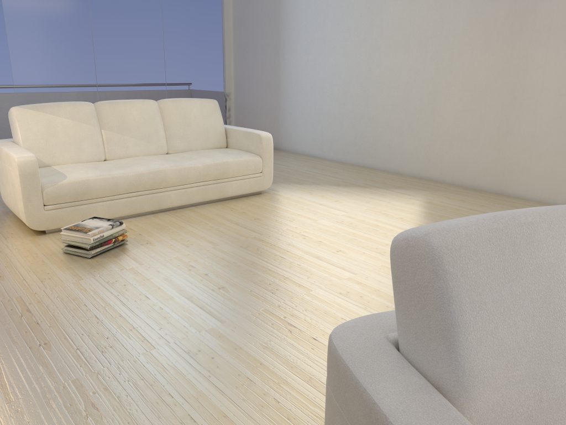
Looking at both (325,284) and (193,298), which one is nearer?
(193,298)

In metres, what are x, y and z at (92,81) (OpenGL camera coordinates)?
(-2.50, 1.72, -6.44)

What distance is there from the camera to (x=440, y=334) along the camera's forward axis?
0.89 metres

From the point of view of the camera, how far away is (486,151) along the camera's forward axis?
4740 mm

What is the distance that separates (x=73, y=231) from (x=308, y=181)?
2657 mm

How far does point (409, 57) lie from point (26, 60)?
4487 mm

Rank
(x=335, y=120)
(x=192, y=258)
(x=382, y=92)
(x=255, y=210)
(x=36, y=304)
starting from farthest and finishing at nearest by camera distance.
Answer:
(x=335, y=120) > (x=382, y=92) > (x=255, y=210) > (x=192, y=258) > (x=36, y=304)

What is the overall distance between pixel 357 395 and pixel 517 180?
422cm

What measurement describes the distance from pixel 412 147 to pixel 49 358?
4340mm

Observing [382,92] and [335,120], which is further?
[335,120]

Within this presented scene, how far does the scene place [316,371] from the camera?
6.27 ft

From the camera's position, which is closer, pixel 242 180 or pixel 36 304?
pixel 36 304

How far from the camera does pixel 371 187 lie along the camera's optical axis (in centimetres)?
493

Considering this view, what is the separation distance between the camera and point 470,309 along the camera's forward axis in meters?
0.88

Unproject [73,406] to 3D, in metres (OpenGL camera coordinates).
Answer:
(-0.73, -0.67, -1.70)

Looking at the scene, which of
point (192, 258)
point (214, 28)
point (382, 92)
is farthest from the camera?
point (214, 28)

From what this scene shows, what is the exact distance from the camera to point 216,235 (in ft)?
11.4

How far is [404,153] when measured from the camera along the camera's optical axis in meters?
5.48

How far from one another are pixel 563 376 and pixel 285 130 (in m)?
6.27

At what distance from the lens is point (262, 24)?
698 centimetres

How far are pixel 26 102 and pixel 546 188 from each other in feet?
19.1

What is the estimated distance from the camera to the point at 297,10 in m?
6.40

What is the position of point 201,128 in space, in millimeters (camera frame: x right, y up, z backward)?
(-779, 800, -4681)
